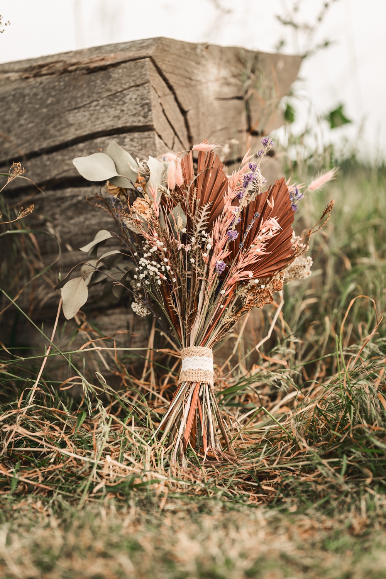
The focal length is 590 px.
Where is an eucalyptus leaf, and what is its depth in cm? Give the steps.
Pixel: (155, 176)
Edges: (155, 158), (157, 202)
Size in pixels = sqrt((157 - 155)**2 + (202 - 158)**2) = 44 px
Actual size ~ 6.2 cm
Depth = focal length * actual size / size in pixels = 590 * 6.2 / 44 = 83.1 cm
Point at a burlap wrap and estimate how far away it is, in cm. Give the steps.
Pixel: (197, 365)
Edges: (195, 381), (198, 346)
Size in pixels = sqrt((198 - 195)**2 + (381 - 346)**2) = 35 px
Actual size ~ 5.0 cm
Depth = focal length * actual size / size in pixels = 590 * 5.0 / 35 = 84.3 cm
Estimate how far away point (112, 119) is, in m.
1.058
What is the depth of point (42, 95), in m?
1.126
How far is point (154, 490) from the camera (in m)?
0.727
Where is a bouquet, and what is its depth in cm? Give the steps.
Pixel: (196, 260)
Edges: (193, 146), (205, 454)
Size in pixels = sqrt((205 - 193)**2 + (454 - 146)**2) = 308 px
Actual size ~ 43.8 cm
Depth = focal length * actual size / size in pixels = 590 * 43.8 / 308 = 83.9 cm
